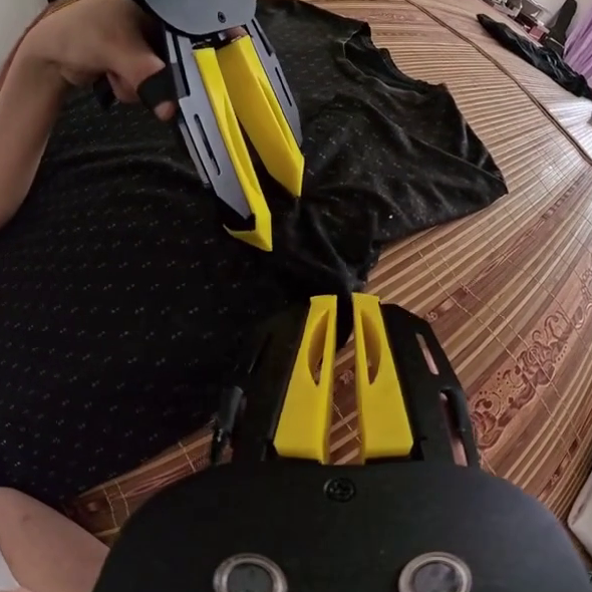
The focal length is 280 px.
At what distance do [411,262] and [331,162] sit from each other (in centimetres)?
13.3

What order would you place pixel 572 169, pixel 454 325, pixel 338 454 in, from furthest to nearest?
pixel 572 169 > pixel 454 325 > pixel 338 454

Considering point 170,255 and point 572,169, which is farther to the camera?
point 572,169

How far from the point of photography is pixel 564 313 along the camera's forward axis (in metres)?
0.215

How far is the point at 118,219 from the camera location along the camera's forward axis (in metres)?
0.236

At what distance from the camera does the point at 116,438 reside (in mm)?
185

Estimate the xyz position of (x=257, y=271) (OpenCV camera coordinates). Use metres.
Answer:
(-0.032, -0.020, 0.231)

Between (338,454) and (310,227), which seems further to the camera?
(310,227)

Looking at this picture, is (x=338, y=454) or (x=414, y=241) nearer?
(x=338, y=454)

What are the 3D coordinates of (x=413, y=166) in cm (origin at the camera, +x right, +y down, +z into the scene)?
(13.1, -14.8, 28.0)

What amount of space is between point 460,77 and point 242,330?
0.571 meters

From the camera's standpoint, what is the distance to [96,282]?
217 millimetres

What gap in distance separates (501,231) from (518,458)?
0.808 feet

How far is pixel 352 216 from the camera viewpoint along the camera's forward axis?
0.253 m

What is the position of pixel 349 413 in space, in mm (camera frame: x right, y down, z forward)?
(35, 84, 189)

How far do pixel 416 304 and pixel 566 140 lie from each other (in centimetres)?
58.2

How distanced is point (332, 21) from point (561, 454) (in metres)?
0.729

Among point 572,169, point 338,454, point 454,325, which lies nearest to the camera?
point 338,454

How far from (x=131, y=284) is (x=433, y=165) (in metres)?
0.338

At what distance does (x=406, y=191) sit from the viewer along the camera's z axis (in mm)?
268

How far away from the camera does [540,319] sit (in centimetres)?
21.4

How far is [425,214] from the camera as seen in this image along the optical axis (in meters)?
0.261

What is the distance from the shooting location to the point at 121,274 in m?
0.222
